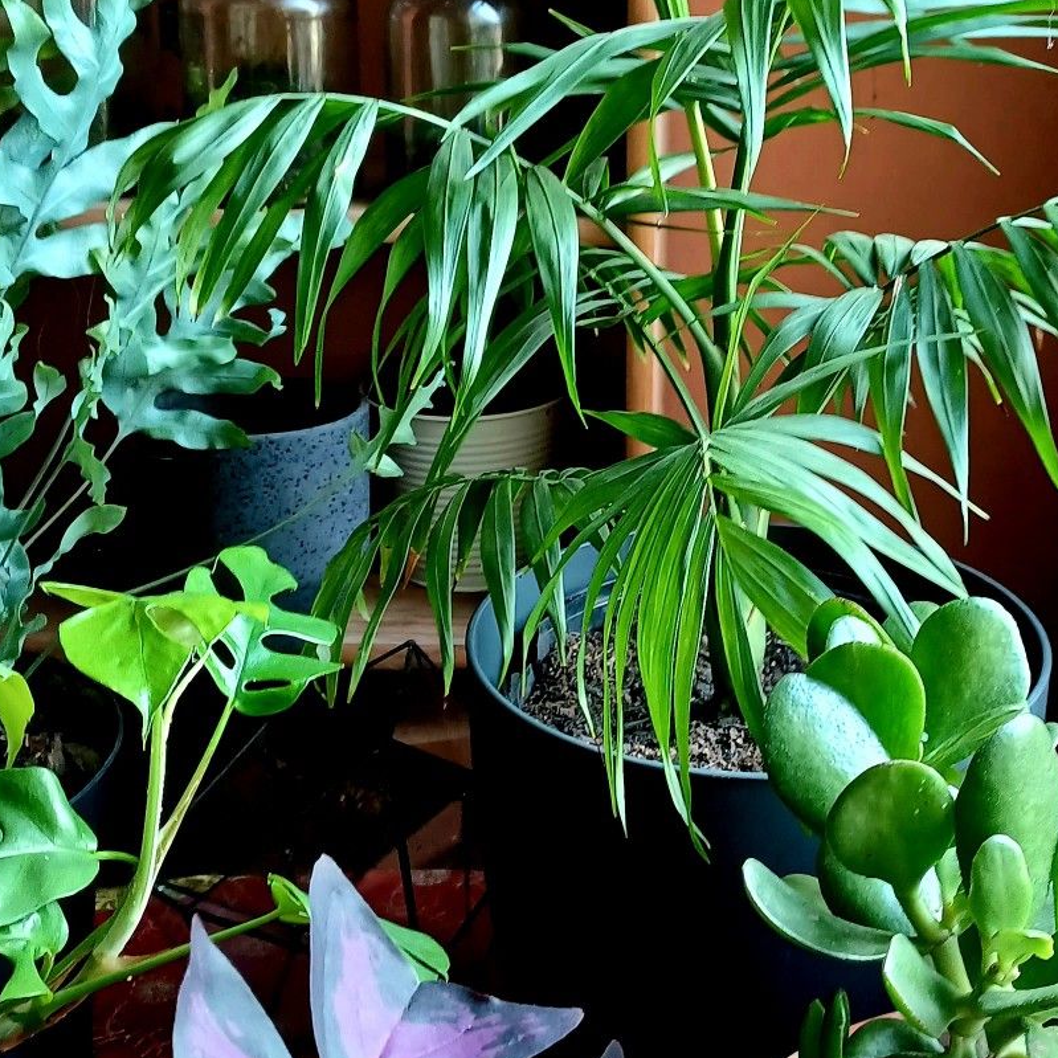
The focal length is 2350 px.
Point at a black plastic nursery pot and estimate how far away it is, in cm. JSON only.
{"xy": [652, 889], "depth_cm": 80.3}
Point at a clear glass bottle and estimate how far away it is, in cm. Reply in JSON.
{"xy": [453, 7], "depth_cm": 119.2}
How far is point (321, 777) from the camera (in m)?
0.97
